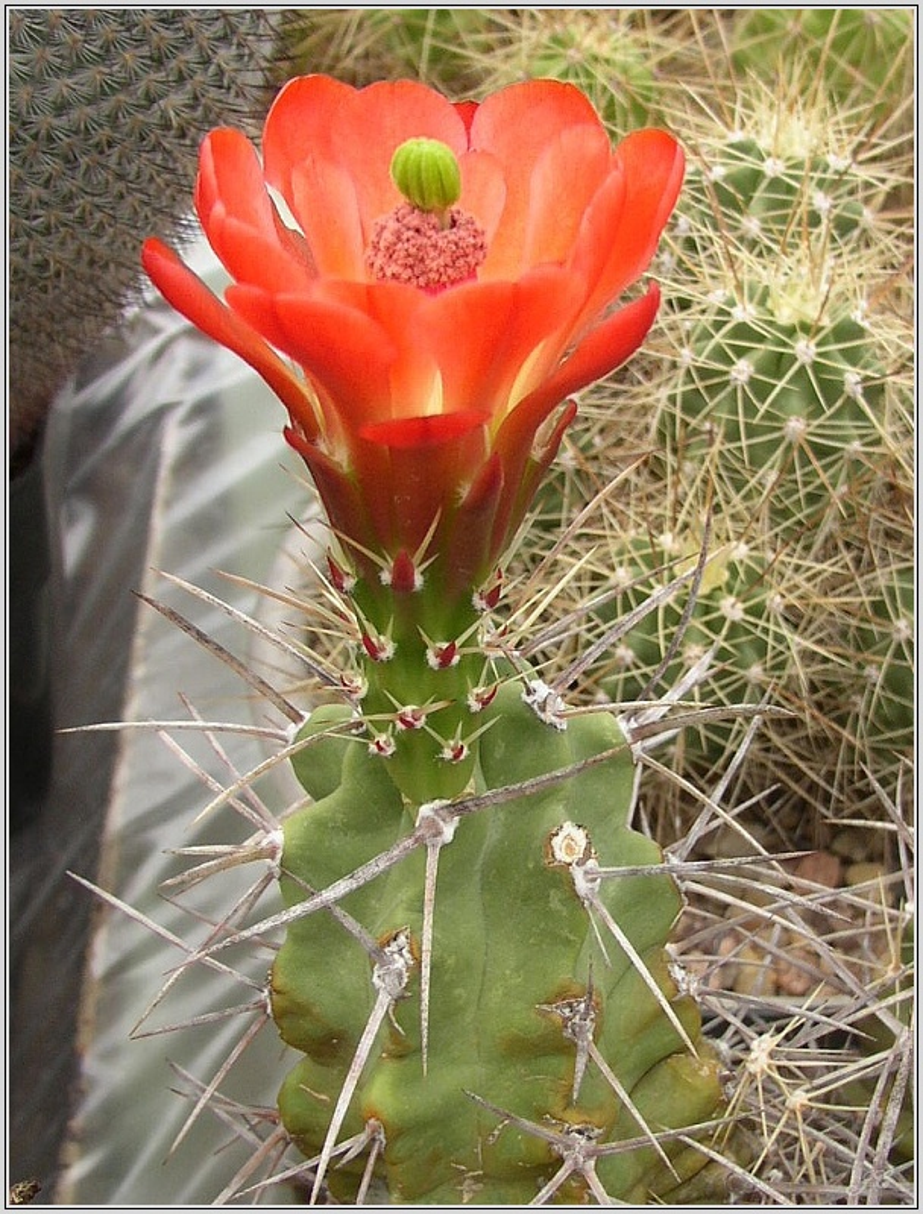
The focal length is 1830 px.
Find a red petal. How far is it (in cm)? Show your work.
Pixel: (225, 328)
Edges: (143, 246), (316, 422)
Size in pixels = sqrt((316 - 143)^2 + (422 - 246)^2) = 247 px
Real size ≈ 2.2 cm
Distance from the camera = focal length * real size / size in pixels = 1830 * 2.2 / 247 = 16.3 cm
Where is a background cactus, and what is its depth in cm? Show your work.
Pixel: (105, 163)
Edges: (14, 448), (169, 11)
Size in pixels = sqrt((169 - 14)^2 + (448 - 11)^2) = 464 px
Real size ≈ 6.8 cm
Distance from the camera = focal length * real size / size in pixels = 1830 * 6.8 / 464 = 26.8 cm
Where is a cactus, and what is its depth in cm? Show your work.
Pixel: (441, 713)
Edges: (403, 84), (501, 1199)
Size in pixels = sqrt((501 - 403)^2 + (1199 - 84)^2) = 1119 px
Real size ≈ 11.6 cm
Distance from the camera = focal length * real size / size in pixels = 1830 * 11.6 / 1119 = 19.0 cm
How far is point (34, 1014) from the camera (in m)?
0.29
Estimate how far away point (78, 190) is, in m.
0.27
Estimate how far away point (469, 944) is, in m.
0.19
